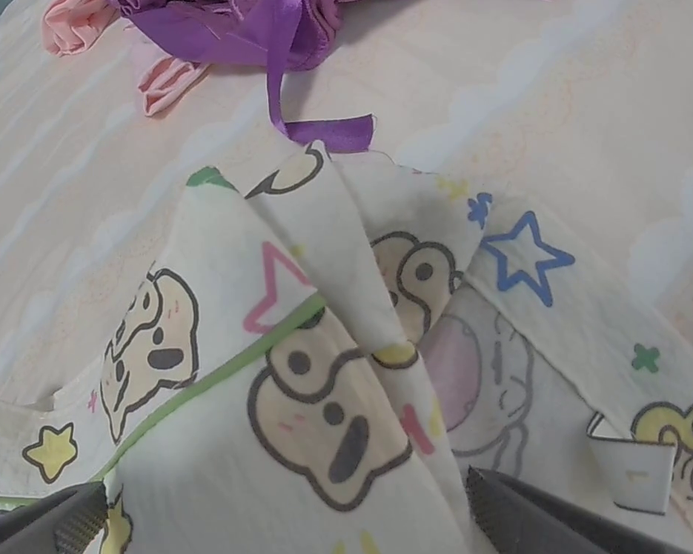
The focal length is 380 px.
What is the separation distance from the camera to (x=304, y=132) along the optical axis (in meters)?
0.14

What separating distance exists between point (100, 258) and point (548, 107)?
0.618ft

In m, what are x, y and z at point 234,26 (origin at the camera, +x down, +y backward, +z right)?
(-0.130, -0.172, -0.053)

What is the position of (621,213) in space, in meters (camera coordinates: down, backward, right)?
(-0.019, -0.106, 0.084)

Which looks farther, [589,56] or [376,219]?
[589,56]

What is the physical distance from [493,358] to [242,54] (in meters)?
0.15

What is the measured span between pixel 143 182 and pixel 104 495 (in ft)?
0.44

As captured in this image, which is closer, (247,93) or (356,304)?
(356,304)

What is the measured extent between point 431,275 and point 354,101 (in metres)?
0.09

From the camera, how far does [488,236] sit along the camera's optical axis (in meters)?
0.11

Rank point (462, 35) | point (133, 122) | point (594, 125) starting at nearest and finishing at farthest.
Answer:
1. point (594, 125)
2. point (462, 35)
3. point (133, 122)

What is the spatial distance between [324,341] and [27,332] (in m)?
0.16

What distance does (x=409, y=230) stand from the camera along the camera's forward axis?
0.10 m

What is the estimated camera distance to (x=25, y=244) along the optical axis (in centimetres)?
16.8

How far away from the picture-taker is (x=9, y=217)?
18.5cm

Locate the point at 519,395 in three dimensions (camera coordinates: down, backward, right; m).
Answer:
(0.029, -0.093, 0.045)

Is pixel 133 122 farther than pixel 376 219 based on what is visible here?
Yes

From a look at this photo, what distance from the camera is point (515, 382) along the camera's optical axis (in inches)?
3.72

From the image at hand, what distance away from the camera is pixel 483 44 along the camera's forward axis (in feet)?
0.47

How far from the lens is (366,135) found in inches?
5.40

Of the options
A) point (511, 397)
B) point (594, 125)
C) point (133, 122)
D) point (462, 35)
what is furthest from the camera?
point (133, 122)

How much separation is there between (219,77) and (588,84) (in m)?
0.16

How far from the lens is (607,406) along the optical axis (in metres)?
0.09
